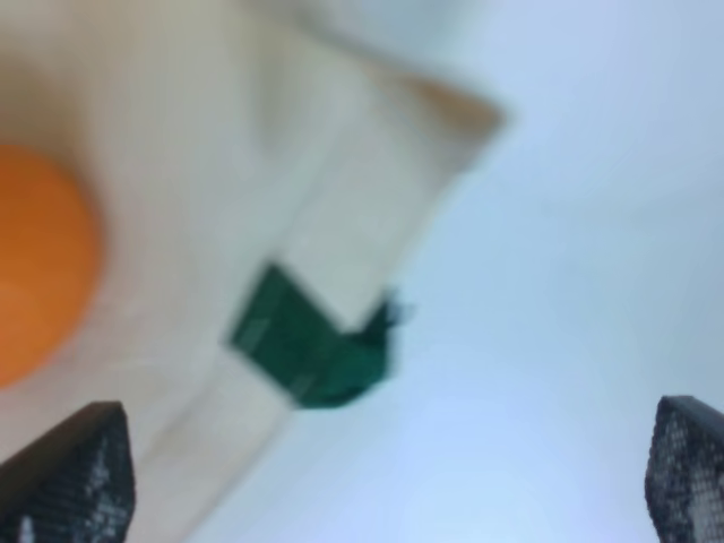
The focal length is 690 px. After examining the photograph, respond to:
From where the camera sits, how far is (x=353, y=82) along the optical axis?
0.244 metres

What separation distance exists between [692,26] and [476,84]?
0.074m

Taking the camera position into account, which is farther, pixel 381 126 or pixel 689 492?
pixel 381 126

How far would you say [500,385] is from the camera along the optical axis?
0.252 meters

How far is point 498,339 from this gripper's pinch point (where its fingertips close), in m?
0.139

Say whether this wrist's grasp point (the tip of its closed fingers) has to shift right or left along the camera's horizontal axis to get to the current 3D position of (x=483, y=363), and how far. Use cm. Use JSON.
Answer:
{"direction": "right", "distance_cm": 4.1}

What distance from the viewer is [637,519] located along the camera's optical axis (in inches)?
9.92

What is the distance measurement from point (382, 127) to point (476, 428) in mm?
115

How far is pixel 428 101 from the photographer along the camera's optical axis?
0.801ft

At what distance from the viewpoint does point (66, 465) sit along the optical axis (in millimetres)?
104

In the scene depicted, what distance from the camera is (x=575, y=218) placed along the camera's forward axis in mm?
245

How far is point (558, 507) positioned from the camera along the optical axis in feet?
0.832

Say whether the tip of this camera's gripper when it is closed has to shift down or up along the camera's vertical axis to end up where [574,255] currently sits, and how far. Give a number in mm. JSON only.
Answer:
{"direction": "up", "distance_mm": 36}

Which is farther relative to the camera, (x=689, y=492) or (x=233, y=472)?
(x=233, y=472)

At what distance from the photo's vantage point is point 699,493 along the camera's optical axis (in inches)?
4.43

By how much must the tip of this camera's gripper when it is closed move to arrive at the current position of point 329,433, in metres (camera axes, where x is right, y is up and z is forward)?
(-0.016, -0.031, 0.140)

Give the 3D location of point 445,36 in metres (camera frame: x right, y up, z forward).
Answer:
(0.028, 0.082, 0.241)

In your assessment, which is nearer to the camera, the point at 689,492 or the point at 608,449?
the point at 689,492

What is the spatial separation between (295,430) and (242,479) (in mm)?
29

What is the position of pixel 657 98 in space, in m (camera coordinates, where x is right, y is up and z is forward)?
(0.101, 0.060, 0.239)

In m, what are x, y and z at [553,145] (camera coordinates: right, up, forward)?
(0.066, 0.045, 0.243)

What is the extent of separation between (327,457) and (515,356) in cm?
8.0

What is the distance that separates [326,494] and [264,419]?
37mm

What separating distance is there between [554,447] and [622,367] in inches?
1.49

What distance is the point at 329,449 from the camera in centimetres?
26.1
